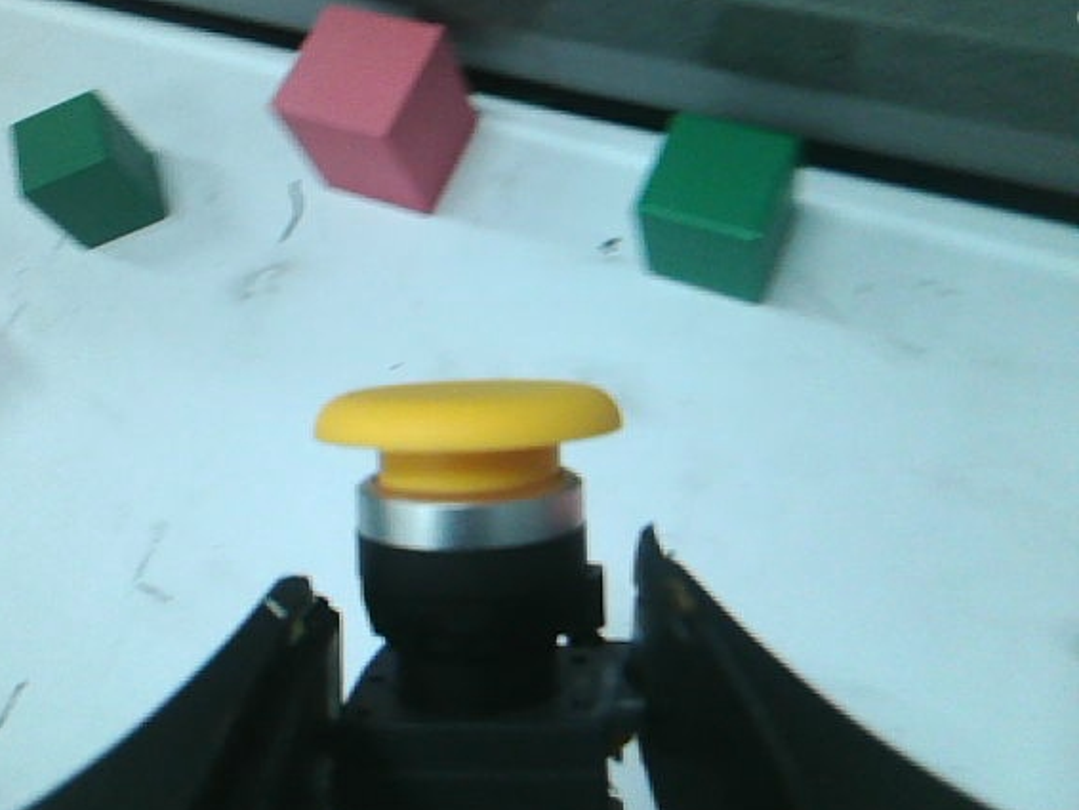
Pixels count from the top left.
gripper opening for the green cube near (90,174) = 0.062 m
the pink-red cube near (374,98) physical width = 0.085 m
